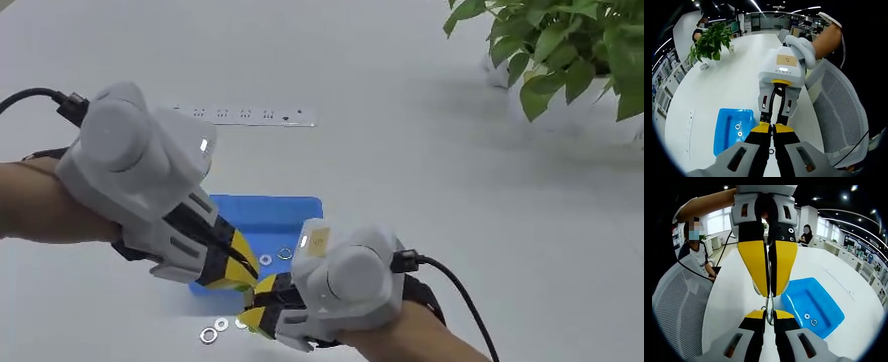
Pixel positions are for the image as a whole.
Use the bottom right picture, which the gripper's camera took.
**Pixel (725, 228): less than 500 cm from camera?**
yes

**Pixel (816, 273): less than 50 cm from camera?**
yes

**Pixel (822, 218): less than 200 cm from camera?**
no

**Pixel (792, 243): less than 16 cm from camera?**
yes

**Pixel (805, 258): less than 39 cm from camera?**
no

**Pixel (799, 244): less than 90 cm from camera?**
no

